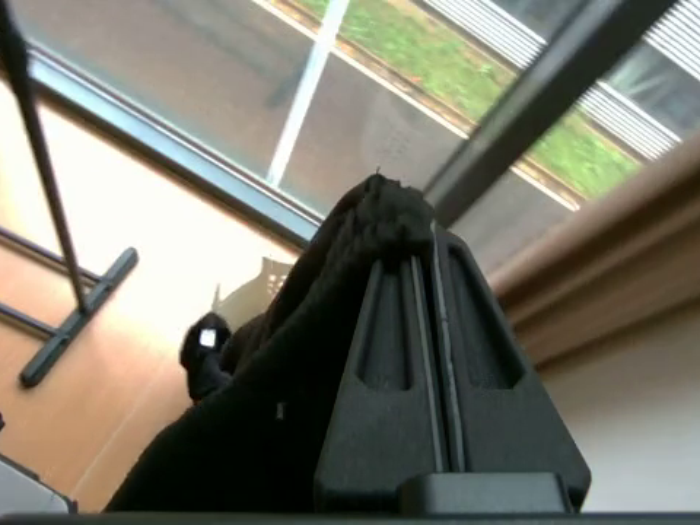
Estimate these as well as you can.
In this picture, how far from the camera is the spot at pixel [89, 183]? 1338 mm
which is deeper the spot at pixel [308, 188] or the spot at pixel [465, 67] the spot at pixel [308, 188]
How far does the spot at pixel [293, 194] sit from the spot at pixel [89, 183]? 551 mm
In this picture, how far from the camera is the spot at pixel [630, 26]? 620 mm
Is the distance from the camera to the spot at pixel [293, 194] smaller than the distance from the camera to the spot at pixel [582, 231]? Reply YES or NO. NO
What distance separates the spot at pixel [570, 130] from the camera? 784 mm
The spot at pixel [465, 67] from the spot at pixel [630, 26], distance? 290 mm
